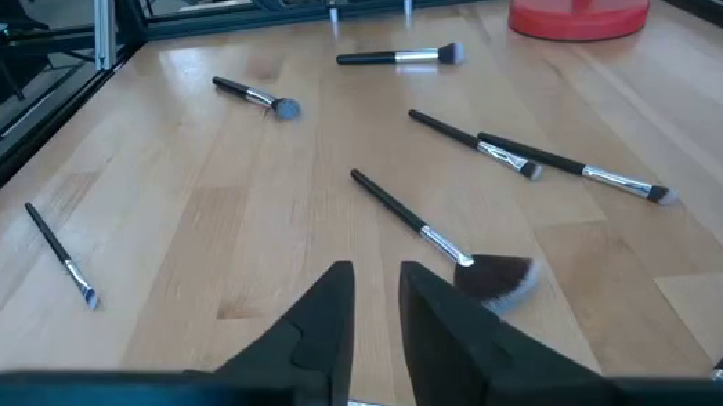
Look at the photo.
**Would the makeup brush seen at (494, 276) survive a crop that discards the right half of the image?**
no

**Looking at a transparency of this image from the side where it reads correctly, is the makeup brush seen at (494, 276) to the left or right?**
right

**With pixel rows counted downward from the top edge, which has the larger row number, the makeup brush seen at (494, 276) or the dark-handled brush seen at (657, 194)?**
the makeup brush

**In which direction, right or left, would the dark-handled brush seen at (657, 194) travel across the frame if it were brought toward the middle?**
left

